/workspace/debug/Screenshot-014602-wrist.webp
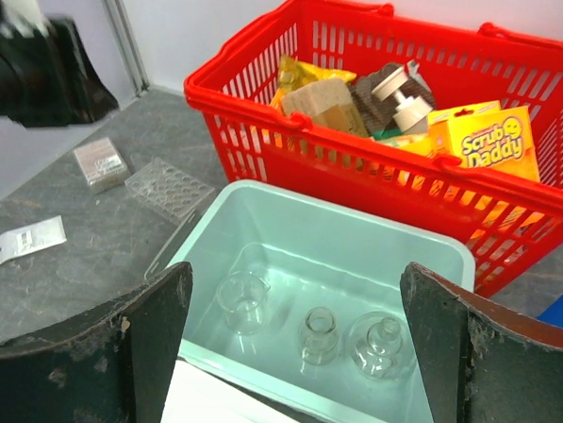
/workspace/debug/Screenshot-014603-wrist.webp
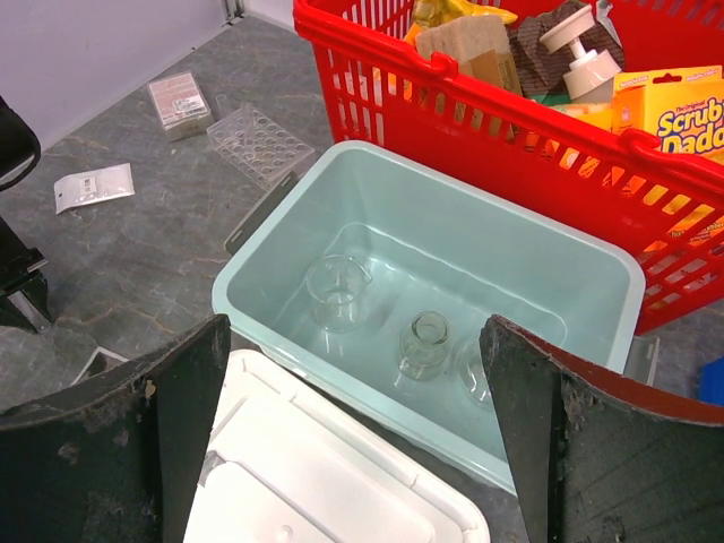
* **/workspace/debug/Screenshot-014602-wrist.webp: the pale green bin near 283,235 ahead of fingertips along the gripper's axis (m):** 0.218
